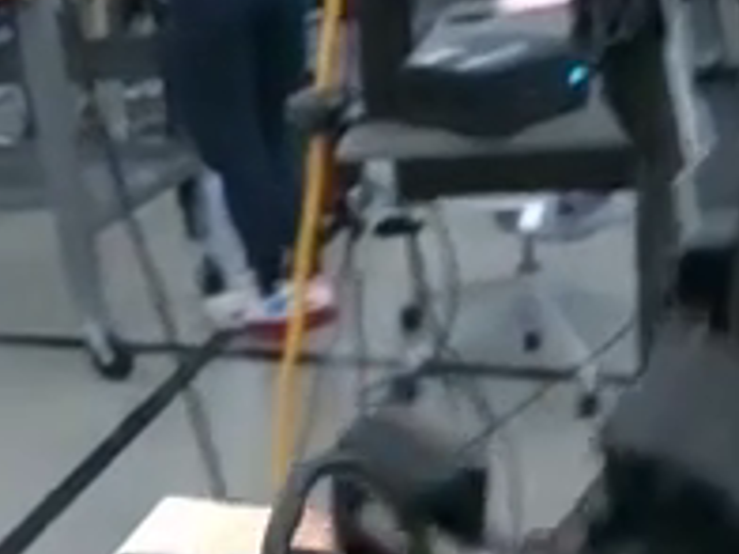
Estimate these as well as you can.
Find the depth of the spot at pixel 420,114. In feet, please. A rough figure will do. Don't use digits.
Three feet
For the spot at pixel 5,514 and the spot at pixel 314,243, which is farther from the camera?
The spot at pixel 5,514
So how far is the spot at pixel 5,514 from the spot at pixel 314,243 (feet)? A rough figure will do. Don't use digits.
Five feet
